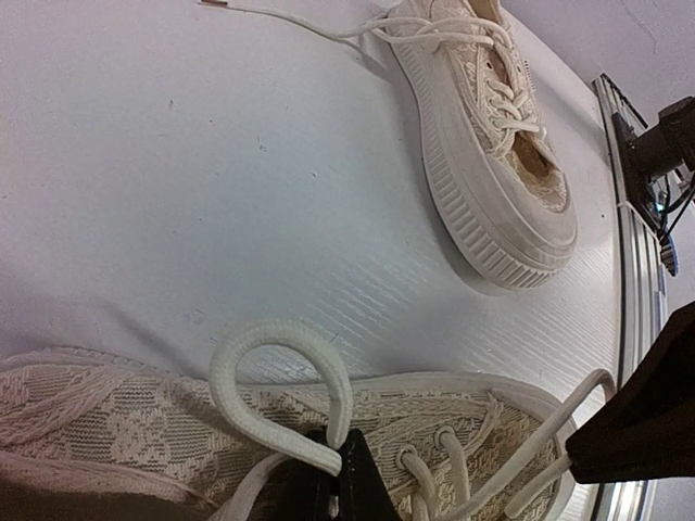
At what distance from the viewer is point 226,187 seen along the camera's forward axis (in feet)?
0.540

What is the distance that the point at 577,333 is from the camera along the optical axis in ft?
0.750

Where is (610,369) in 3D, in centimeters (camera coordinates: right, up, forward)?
(22.2, -9.5, 23.5)

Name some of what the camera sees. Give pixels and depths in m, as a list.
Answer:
- white counter [164, 195]: 0.151 m

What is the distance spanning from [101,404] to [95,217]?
0.317 feet

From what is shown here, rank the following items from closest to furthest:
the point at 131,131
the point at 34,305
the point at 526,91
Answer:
the point at 34,305, the point at 131,131, the point at 526,91

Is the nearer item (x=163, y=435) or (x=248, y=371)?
(x=163, y=435)

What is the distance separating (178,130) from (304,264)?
91mm

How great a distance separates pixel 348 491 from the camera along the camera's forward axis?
0.208 feet

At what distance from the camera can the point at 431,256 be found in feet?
0.644

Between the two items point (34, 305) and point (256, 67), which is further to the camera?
point (256, 67)

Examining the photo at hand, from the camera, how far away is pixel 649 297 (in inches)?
11.08

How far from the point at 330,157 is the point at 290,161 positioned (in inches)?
0.92

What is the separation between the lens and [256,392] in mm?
95

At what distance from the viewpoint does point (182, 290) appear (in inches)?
5.57

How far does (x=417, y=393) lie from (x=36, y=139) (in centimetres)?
20.1

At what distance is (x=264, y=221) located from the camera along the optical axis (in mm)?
166

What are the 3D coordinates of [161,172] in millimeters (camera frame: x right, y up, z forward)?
(-81, 38, 154)
